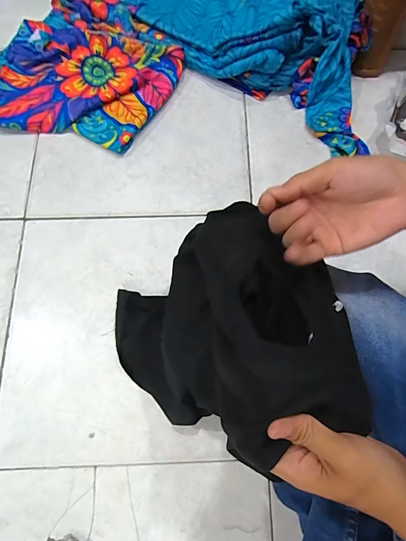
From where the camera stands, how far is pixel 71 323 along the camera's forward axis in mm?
529

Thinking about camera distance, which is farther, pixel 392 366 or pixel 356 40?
pixel 356 40

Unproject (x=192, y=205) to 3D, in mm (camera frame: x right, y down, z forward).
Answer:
(-14, -108, 596)

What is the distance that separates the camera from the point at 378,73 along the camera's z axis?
2.249ft

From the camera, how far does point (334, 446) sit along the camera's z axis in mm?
214

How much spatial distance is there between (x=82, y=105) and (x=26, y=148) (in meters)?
0.13

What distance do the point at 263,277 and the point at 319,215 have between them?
79mm

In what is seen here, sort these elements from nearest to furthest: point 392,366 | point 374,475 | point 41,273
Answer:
point 374,475, point 392,366, point 41,273

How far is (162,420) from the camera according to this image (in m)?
0.47

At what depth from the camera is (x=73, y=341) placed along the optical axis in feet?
1.70

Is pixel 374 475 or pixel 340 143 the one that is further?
pixel 340 143

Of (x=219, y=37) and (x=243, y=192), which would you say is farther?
(x=219, y=37)

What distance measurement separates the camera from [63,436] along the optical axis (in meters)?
0.47

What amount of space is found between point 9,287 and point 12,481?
29.4cm

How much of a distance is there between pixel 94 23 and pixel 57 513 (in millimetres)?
868

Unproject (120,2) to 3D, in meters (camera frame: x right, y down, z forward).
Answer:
(-0.157, -0.521, 0.723)

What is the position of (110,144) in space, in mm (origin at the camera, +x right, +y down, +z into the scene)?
(-162, -221, 635)

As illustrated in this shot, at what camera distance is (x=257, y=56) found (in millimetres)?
624

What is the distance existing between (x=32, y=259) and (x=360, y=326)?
0.52m

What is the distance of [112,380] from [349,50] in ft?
2.41

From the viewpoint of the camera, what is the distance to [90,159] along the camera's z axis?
642 millimetres

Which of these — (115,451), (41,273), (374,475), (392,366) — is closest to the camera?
(374,475)

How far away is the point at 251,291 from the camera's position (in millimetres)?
305
